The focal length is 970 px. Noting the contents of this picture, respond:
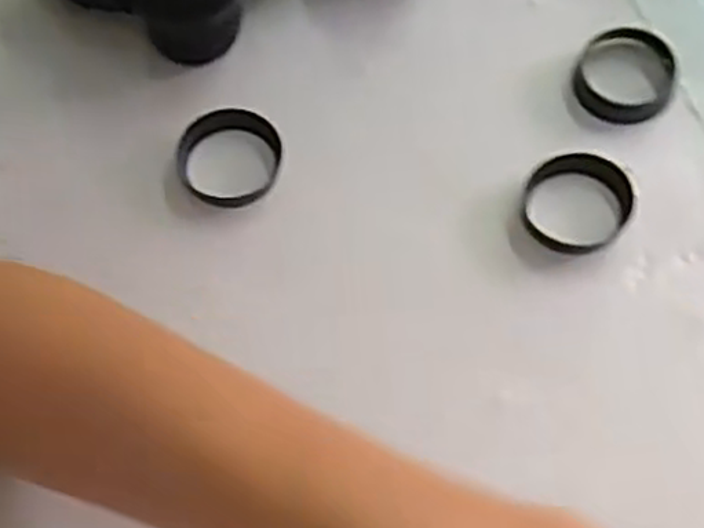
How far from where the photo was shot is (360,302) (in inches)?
15.41

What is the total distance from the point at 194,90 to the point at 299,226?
0.08 m

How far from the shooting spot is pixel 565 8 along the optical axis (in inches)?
17.77

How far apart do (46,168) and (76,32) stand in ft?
0.24

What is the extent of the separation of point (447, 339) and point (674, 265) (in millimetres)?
95

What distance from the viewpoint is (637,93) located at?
42.2 centimetres

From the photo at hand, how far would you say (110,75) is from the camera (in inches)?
17.49

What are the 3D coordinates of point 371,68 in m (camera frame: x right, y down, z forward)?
(0.008, -0.086, 0.439)

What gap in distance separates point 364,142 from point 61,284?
0.526ft

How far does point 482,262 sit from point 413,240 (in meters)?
0.03

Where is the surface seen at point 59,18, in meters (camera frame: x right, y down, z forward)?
(-0.137, -0.114, 0.461)

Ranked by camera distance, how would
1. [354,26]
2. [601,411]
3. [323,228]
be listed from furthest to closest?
[354,26] > [323,228] > [601,411]

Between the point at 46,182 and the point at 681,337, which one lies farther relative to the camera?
the point at 46,182

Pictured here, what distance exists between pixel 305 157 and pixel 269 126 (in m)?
0.02

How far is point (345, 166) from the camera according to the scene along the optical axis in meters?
0.42

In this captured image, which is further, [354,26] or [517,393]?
[354,26]

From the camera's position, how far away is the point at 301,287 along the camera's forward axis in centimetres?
39.2

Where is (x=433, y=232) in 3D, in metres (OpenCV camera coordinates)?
(0.033, -0.012, 0.402)

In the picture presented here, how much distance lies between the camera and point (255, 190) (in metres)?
0.40

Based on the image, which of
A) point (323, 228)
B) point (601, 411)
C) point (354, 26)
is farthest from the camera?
point (354, 26)

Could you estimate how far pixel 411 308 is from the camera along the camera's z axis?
0.39 m

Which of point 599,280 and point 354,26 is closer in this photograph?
point 599,280

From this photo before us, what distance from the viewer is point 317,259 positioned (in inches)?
15.66
